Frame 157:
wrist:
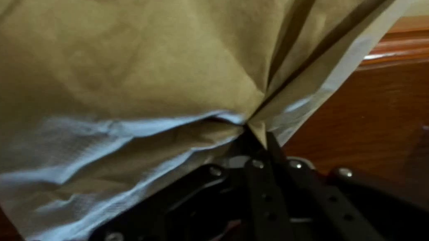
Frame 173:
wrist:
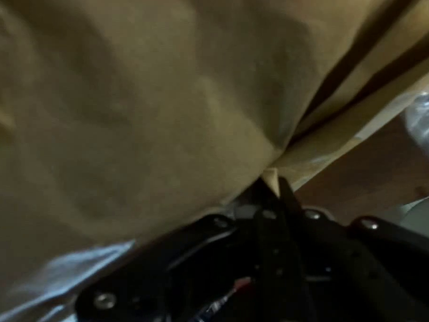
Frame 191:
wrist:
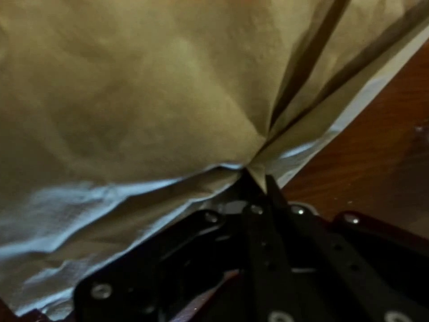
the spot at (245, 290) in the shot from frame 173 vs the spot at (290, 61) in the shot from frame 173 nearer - the spot at (245, 290) in the shot from frame 173
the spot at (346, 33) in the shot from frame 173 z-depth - 136 millimeters
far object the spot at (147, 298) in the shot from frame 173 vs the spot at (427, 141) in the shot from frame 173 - the spot at (427, 141) in the shot from frame 173
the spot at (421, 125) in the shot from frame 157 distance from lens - 234 millimeters
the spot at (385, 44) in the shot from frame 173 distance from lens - 143 millimeters
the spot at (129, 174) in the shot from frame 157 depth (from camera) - 156 millimeters
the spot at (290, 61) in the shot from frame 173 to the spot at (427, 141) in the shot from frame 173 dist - 95 millimeters
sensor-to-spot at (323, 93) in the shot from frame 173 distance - 151 millimeters
